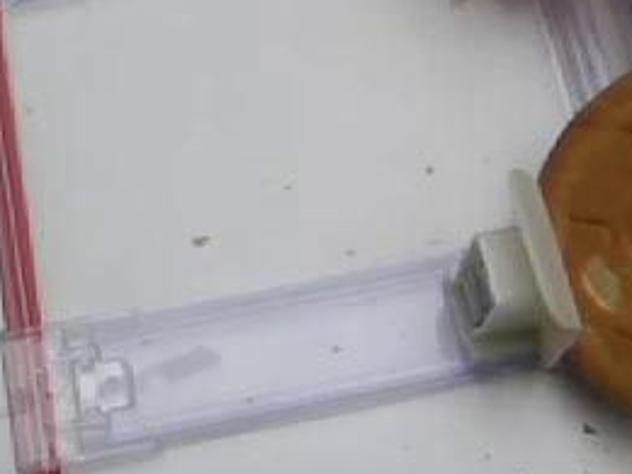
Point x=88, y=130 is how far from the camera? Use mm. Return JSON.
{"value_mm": 339}

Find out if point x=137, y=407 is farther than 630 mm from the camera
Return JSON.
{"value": false}

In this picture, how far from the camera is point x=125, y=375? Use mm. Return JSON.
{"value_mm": 315}

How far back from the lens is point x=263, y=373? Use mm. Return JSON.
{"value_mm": 316}

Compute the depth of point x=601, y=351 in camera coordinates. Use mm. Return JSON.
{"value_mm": 295}

